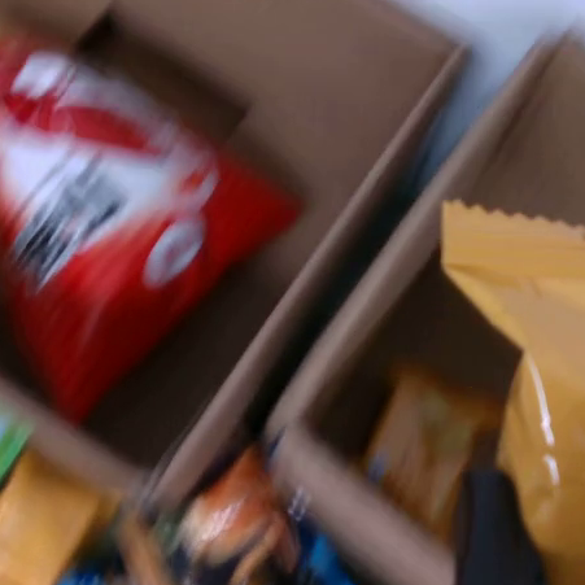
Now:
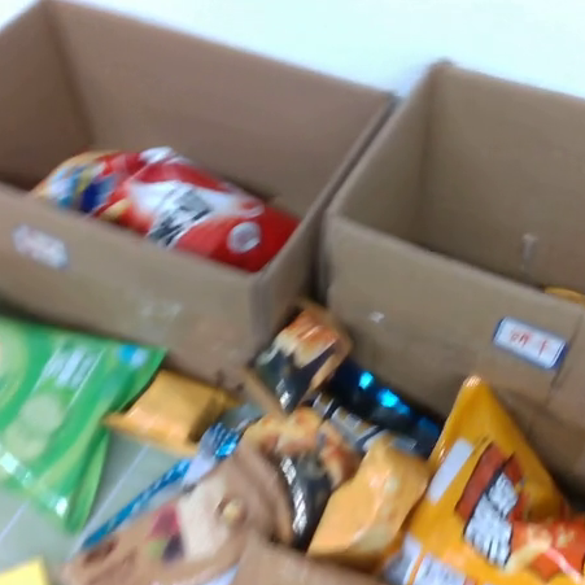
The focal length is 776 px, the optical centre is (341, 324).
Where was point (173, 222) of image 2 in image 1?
[50, 231]
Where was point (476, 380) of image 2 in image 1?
out of view
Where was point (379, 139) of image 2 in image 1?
[408, 225]
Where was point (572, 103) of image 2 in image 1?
out of view
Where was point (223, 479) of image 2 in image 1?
out of view
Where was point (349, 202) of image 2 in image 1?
[332, 374]
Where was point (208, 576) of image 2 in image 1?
out of view
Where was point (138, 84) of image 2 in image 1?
out of view
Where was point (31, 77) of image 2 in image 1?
out of view
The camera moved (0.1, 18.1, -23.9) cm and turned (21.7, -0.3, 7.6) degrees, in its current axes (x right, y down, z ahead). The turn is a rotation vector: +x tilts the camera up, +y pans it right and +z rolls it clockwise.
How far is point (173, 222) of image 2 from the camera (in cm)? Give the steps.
In image 1: (50, 231)
Lens distortion: small
With the camera's turn undone = (50, 231) rotated by (-21.7, 0.3, -7.6) degrees = (54, 570)
Disparity in y = 570 - 222 = 348 px
Pixels from centre = 570 - 324 = 246 px
Depth = (focal length · move down - pixels from centre · move ahead) / disparity = (776 · 18.1 - 246 · (-23.9)) / 348 = (14045.6 - (-5879.4)) / 348 = 19925 / 348 = 57.3 cm
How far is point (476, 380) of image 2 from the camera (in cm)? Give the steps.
In image 1: out of view, so can't triangulate
Depth by eye ≈ 48.2 cm
